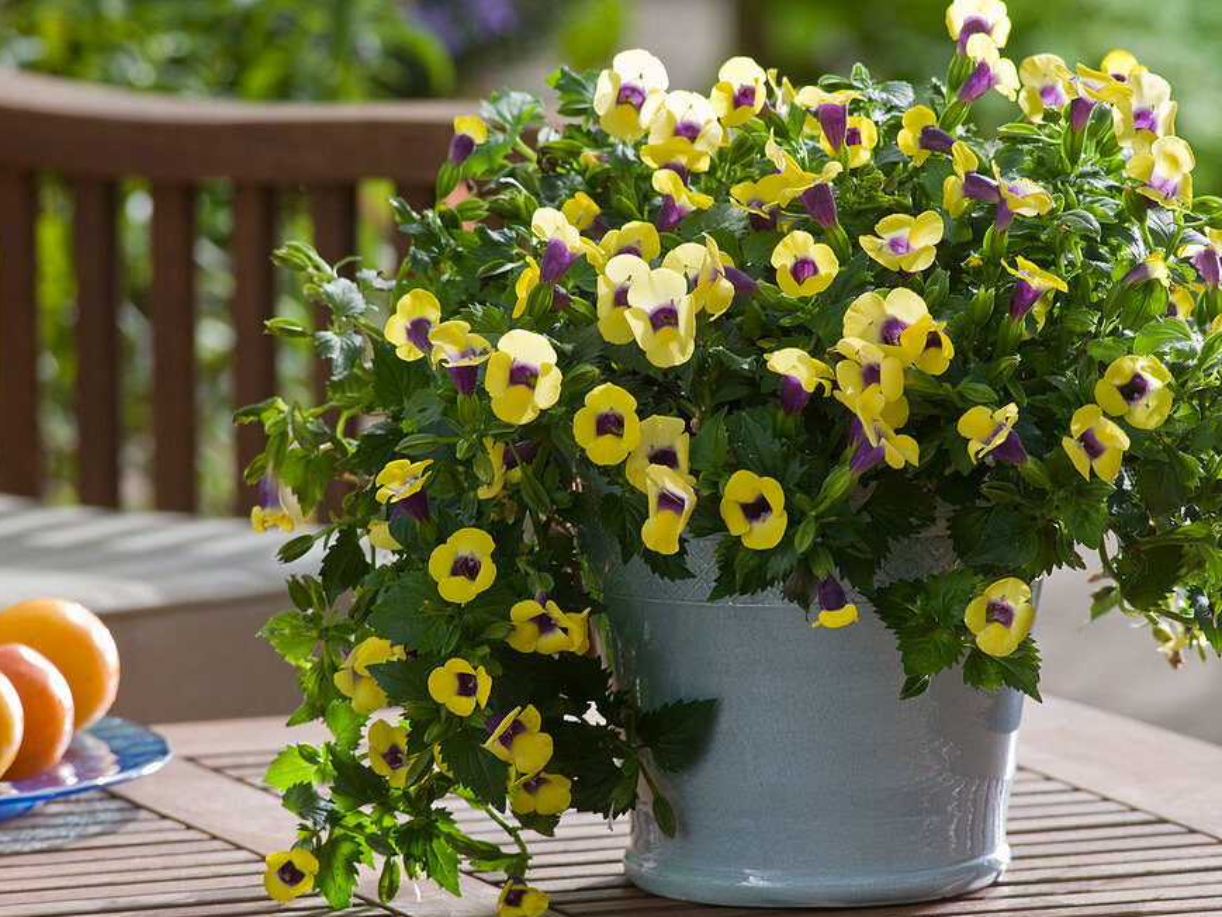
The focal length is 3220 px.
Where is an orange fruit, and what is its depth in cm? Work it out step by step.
Location: (63, 649)
Opposite edges: (9, 605), (116, 691)
Size in the image = √((116 − 9)² + (691 − 605)²) = 137 px
Actual size ≈ 6.4 cm
Distance from the camera = focal length × actual size / size in the image = 3220 × 6.4 / 137 = 150.4 cm
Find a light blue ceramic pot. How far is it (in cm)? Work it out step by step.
Location: (807, 750)
Opposite edges: (594, 580), (1001, 867)
Size in the image = √((1001 − 594)² + (867 − 580)²) = 498 px
Actual size ≈ 20.1 cm
Distance from the camera = focal length × actual size / size in the image = 3220 × 20.1 / 498 = 130.0 cm
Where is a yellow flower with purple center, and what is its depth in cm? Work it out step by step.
Location: (661, 317)
Opposite edges: (646, 269), (675, 364)
Size in the image = √((675 − 646)² + (364 − 269)²) = 99 px
Actual size ≈ 3.8 cm
Distance from the camera = focal length × actual size / size in the image = 3220 × 3.8 / 99 = 123.6 cm
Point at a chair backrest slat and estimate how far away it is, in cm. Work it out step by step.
Location: (14, 332)
Opposite edges: (10, 168), (20, 492)
Size in the image = √((20 − 10)² + (492 − 168)²) = 324 px
Actual size ≈ 25.3 cm
Distance from the camera = focal length × actual size / size in the image = 3220 × 25.3 / 324 = 251.4 cm
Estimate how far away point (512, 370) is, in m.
1.206
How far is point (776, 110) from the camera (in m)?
1.323
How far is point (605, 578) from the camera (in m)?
1.310
